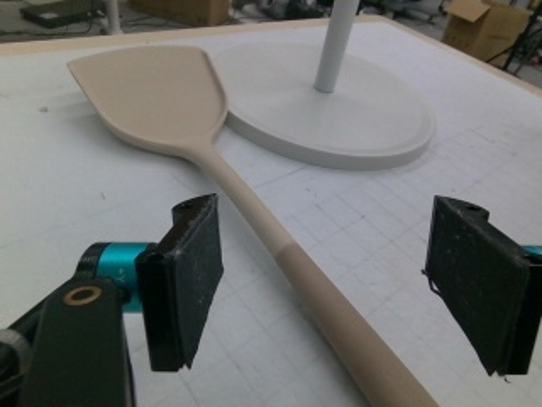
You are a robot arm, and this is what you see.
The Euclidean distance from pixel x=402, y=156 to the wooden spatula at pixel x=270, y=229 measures 142 millimeters.
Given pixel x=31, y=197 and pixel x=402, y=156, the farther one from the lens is pixel x=402, y=156.
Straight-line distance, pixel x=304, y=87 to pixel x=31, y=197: 228 millimeters.
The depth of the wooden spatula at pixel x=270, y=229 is 189 millimeters.
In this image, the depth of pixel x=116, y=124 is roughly 238 millimeters.
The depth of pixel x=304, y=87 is 331 millimeters.
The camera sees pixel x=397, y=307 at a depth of 186 millimeters.
